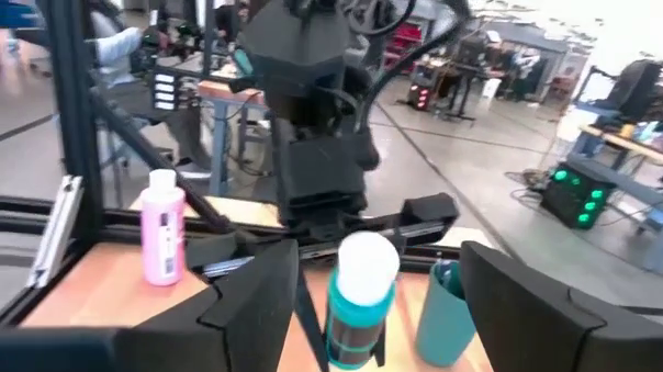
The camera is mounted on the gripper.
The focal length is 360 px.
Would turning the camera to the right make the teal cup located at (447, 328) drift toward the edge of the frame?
No

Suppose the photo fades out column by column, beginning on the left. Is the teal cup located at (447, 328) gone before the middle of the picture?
No

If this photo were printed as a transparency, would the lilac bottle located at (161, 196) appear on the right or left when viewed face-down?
Right

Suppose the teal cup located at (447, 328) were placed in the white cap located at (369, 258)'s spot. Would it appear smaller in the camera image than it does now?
No

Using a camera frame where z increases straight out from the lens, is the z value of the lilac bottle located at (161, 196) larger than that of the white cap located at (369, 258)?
Yes

